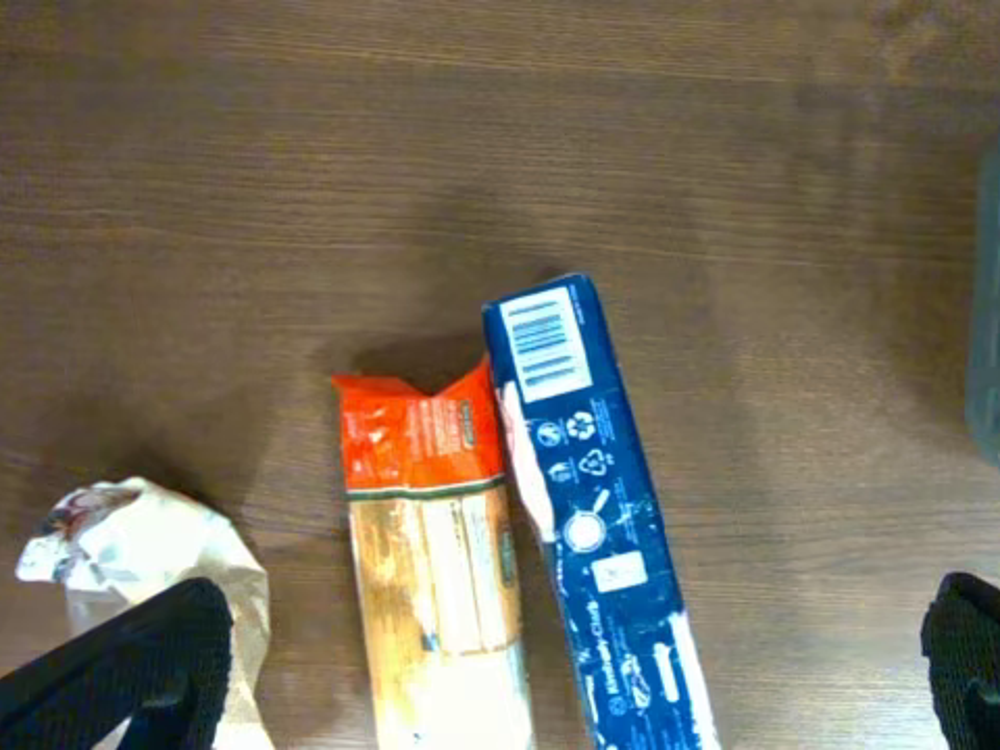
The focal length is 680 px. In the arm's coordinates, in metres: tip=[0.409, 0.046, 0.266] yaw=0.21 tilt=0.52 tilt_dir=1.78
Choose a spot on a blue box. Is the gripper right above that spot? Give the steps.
Blue box: at (578, 457)
Going straight down, the gripper lands at: (596, 483)
Offset right in the image: about -0.008 m
Offset up in the image: about 0.012 m
Image right, in the arm's axes = (cos(yaw), sin(yaw)) = (cos(0.21), sin(0.21)) = (0.978, 0.208)
Image up, in the arm's axes = (-sin(yaw), cos(yaw)) = (-0.208, 0.978)
Move = offset right * image right + offset up * image up = -0.008 * (0.978, 0.208) + 0.012 * (-0.208, 0.978) = (-0.010, 0.010) m
Goal = tip + move = (0.409, 0.046) + (-0.010, 0.010) = (0.399, 0.056) m
Length of the move = sqrt((-0.010)^2 + 0.010^2) = 0.014 m
Lined up (within 0.02 m)? 0.014 < 0.02, so yes
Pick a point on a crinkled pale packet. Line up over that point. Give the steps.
Crinkled pale packet: at (128, 540)
Going straight down, the gripper lands at: (596, 483)
Offset right in the image: about -0.217 m
Offset up in the image: about -0.029 m
Image right, in the arm's axes = (cos(yaw), sin(yaw)) = (cos(0.21), sin(0.21)) = (0.978, 0.208)
Image up, in the arm's axes = (-sin(yaw), cos(yaw)) = (-0.208, 0.978)
Move = offset right * image right + offset up * image up = -0.217 * (0.978, 0.208) + (-0.029) * (-0.208, 0.978) = (-0.206, -0.073) m
Goal = tip + move = (0.409, 0.046) + (-0.206, -0.073) = (0.203, -0.027) m
Length of the move = sqrt((-0.206)^2 + (-0.073)^2) = 0.219 m
Lined up to begin with (within 0.02 m)? 0.219 >= 0.02, so no
